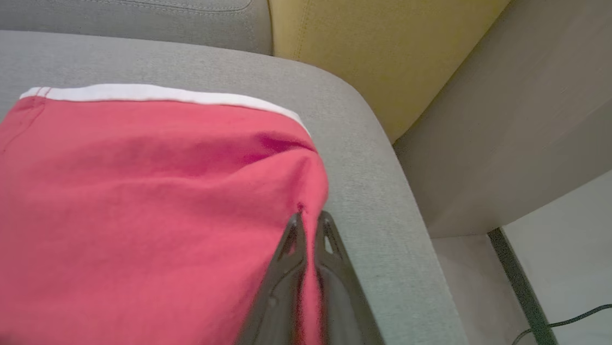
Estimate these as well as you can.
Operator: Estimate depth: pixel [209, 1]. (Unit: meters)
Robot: about 0.404 meters
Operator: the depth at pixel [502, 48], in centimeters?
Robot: about 40.2 centimeters
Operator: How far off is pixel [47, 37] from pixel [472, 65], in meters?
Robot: about 0.547 meters
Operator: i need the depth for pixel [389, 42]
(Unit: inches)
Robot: about 15.4 inches
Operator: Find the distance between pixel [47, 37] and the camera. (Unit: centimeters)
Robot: about 24.4 centimeters
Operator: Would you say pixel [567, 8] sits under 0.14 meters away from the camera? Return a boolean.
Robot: false
